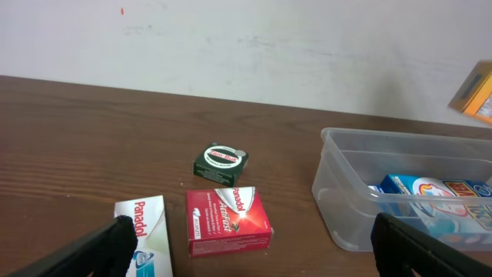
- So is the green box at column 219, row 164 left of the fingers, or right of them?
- Left.
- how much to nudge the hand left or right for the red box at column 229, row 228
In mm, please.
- Left 19 mm.
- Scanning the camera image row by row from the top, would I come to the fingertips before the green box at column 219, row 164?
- No.
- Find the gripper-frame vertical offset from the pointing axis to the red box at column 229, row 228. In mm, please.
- Down 126 mm.
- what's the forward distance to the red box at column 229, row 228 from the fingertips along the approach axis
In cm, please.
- ~12.3 cm.
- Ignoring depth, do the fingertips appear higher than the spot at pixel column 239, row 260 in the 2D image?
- Yes.
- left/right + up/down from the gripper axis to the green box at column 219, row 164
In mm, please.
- Left 41 mm and down 117 mm.
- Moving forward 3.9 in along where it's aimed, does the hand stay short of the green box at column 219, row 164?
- Yes.
